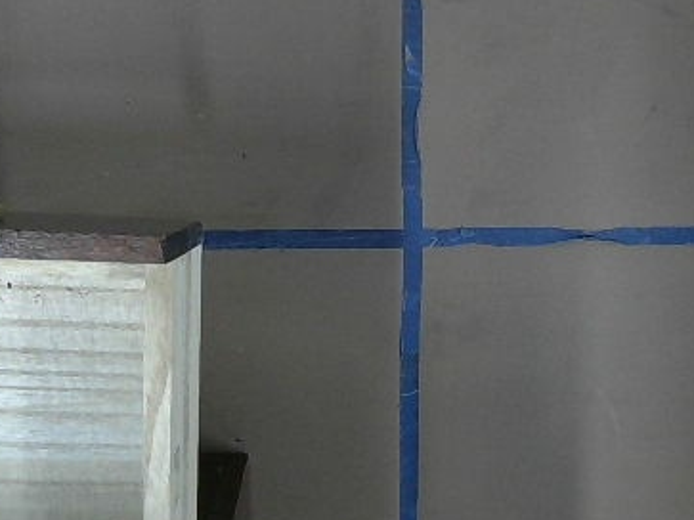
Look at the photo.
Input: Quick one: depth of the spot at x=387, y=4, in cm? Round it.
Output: 44 cm
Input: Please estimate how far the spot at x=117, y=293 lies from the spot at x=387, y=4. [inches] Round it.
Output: 8 in
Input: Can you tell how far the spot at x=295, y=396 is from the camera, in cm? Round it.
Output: 48 cm
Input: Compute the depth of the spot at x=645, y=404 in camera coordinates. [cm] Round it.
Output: 48 cm
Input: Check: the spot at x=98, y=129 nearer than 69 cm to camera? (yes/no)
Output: yes
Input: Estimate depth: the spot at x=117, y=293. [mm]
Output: 342 mm
